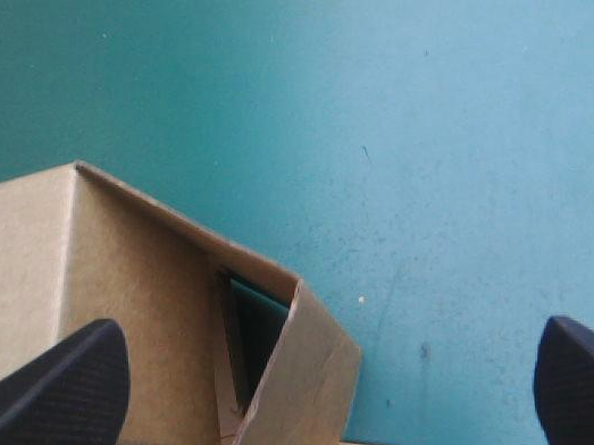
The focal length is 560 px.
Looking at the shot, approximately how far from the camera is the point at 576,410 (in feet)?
0.339

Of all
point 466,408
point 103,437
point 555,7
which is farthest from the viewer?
point 555,7

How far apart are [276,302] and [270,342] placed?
1.02 inches

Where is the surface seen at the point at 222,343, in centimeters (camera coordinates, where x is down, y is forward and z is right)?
(7.8, 36.5, -4.8)

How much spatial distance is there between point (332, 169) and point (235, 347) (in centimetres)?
13.9

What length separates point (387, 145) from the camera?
0.395 metres

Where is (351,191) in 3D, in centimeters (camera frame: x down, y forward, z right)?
(-2.2, 39.1, 3.8)

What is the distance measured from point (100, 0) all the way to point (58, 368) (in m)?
0.467

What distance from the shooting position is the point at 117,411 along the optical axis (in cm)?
11.9

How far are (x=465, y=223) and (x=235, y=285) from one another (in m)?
0.160

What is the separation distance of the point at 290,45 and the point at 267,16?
36mm

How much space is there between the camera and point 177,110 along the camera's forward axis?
442 mm

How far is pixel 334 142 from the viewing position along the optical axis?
1.329ft

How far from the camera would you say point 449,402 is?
0.337 m

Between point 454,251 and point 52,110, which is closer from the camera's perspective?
point 454,251

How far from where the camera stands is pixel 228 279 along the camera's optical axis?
1.241 feet

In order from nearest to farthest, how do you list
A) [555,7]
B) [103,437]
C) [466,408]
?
[103,437]
[466,408]
[555,7]

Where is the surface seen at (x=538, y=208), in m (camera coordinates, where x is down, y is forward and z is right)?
(-0.009, 0.359, 0.157)

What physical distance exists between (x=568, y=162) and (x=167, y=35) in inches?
12.74

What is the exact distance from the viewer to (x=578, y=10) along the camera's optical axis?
39.5cm

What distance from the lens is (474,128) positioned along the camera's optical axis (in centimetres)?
38.5

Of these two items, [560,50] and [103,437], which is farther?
[560,50]

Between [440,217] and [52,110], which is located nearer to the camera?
[440,217]
